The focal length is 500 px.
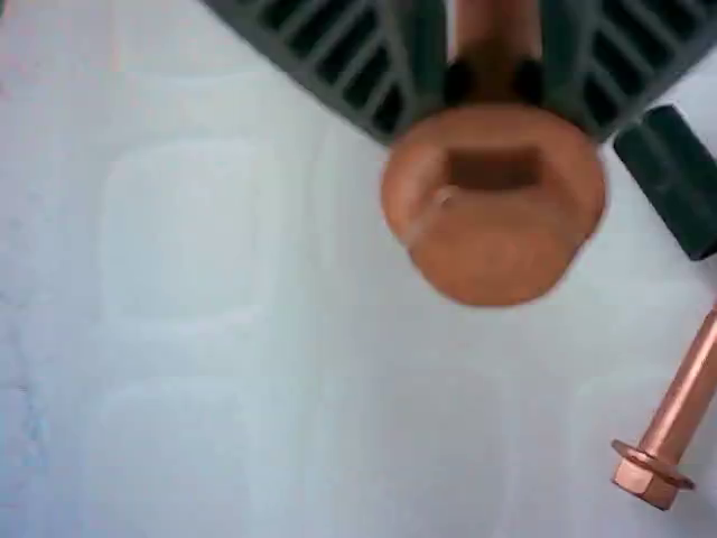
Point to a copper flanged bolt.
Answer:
[493, 206]

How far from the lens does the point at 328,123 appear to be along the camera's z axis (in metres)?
0.266
